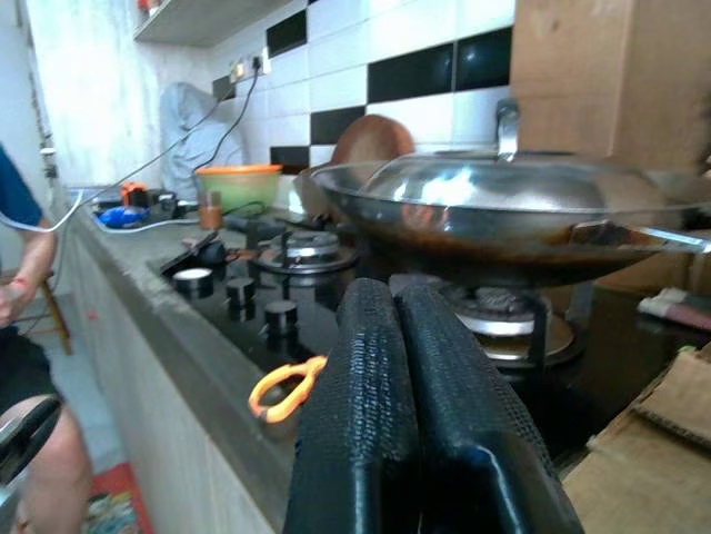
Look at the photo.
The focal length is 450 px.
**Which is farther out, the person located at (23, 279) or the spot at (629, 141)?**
The person located at (23, 279), by depth.

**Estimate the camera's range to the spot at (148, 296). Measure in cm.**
I'd estimate 62.8 centimetres.

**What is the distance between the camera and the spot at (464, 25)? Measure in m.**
0.790 metres from the camera.

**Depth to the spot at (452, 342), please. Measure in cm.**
About 7.4 centimetres from the camera.

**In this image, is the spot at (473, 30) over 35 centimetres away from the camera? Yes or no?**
yes

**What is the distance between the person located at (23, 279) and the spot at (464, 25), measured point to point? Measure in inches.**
Estimated: 40.0 inches.

